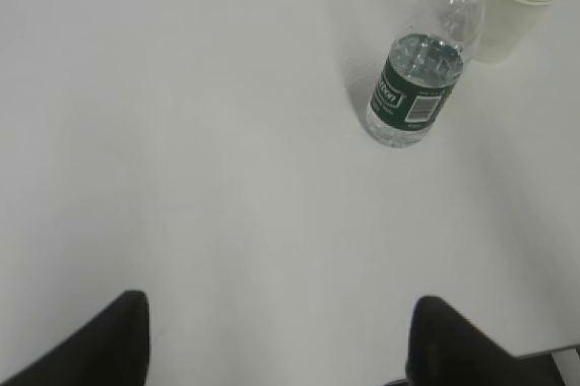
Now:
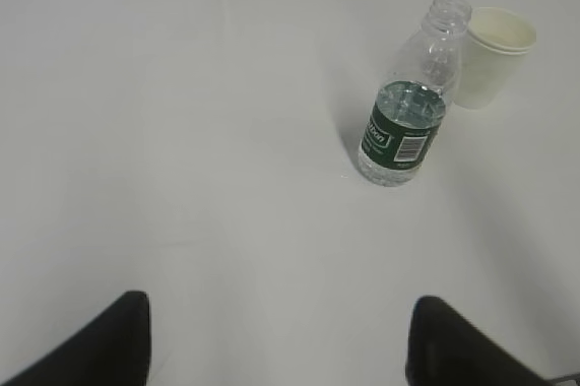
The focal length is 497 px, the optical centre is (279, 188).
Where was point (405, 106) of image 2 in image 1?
[420, 61]
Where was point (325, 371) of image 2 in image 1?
[326, 339]
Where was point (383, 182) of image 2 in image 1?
[391, 143]
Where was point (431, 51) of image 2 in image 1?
[452, 2]
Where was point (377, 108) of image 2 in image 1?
[389, 64]
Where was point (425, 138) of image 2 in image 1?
[439, 98]
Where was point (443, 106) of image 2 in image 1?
[461, 63]
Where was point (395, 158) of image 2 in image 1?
[406, 119]
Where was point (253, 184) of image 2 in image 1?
[255, 143]
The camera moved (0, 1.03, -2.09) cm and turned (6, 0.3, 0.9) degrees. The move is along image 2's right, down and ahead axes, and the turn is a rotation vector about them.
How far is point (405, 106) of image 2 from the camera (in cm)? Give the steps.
Match in image 1: (420, 61)
Lens distortion: small
Corrected for the turn = (420, 61) rotated by (-6, -0.3, -0.9) degrees = (413, 113)
Parallax in x = 413 - 405 = 8 px, too small to triangulate
Estimated depth ≈ 40.2 cm
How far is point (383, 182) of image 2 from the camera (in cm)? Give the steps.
Match in image 1: (391, 143)
Lens distortion: small
Corrected for the turn = (391, 143) rotated by (-6, -0.3, -0.9) degrees = (387, 193)
Parallax in y = 193 - 182 = 11 px
Pixels from centre = 193 - 188 = 5 px
Depth = (focal length × move down - pixels from centre × move ahead) / parallax = (497 × 1.03 - 5 × (-2.09)) / 11 = (511.91 - (-10.45)) / 11 = 522.36 / 11 = 47.5 cm
